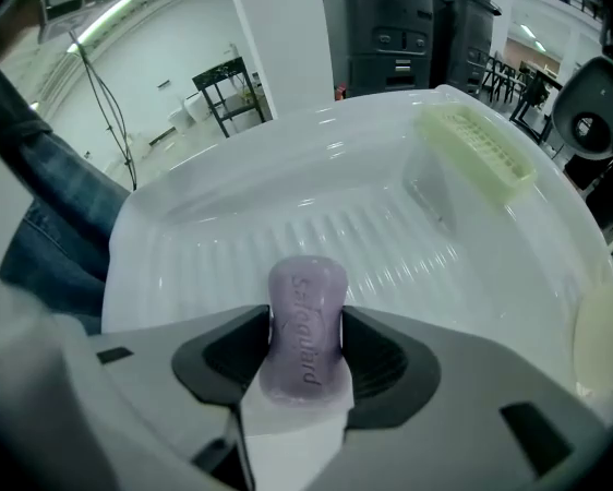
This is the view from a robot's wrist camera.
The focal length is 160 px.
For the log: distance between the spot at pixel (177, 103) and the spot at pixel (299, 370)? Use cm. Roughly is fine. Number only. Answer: 406
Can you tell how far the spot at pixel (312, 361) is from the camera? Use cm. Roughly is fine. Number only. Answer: 8
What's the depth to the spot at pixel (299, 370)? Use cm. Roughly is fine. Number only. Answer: 8
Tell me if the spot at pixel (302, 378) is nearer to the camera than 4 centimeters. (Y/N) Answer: N
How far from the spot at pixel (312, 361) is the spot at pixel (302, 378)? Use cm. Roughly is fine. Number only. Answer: 1
